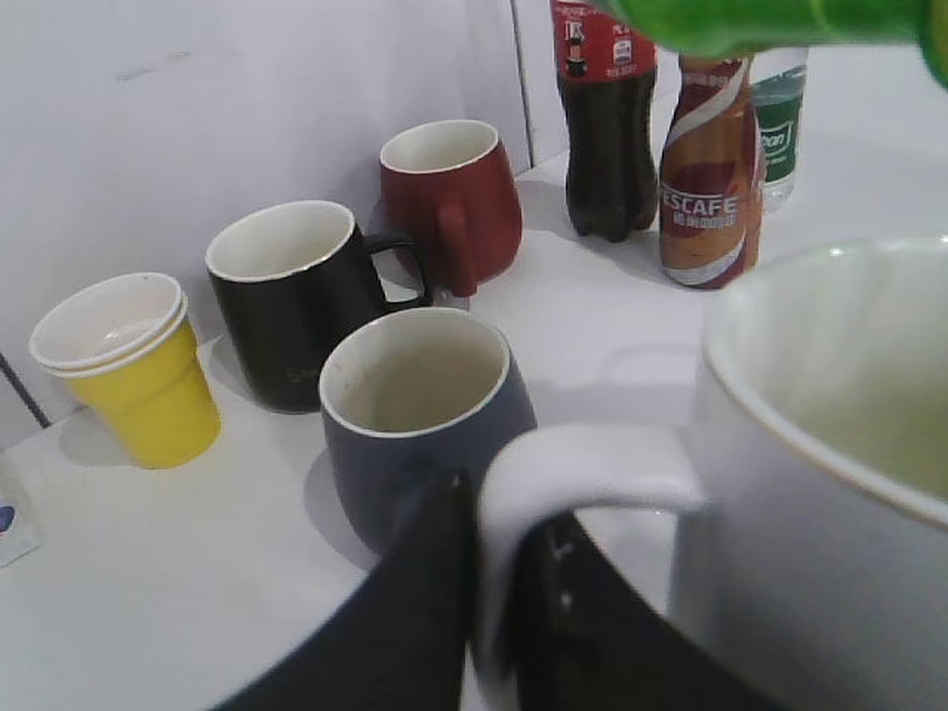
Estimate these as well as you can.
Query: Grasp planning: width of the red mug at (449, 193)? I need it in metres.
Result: I'd put it at 0.083 m.
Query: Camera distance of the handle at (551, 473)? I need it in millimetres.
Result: Depth: 94 mm.
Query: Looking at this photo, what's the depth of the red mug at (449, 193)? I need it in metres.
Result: I'd estimate 0.439 m.
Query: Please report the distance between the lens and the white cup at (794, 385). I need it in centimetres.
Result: Depth: 12.7 cm.
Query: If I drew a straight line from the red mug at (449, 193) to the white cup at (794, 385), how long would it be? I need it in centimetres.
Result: Best guess: 33.3 cm.
